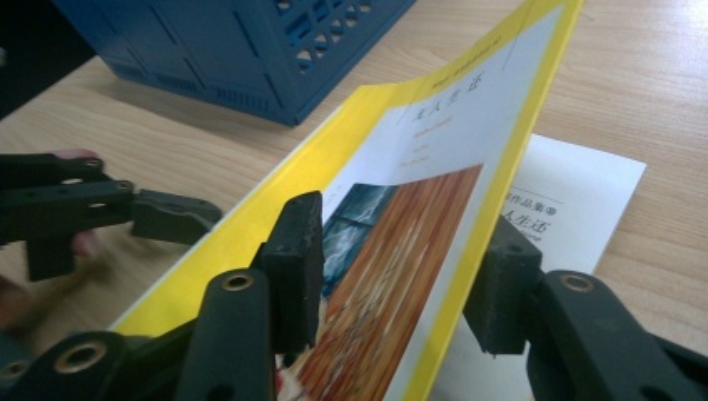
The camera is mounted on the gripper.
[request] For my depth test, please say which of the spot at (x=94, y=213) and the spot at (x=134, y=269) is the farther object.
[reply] the spot at (x=134, y=269)
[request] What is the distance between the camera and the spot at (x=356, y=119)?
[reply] 20.1cm
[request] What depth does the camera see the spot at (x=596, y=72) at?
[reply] 19.6cm
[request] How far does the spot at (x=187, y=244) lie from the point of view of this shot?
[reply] 18.7cm
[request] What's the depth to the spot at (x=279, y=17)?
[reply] 19.5cm
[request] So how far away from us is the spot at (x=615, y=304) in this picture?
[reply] 6.1cm
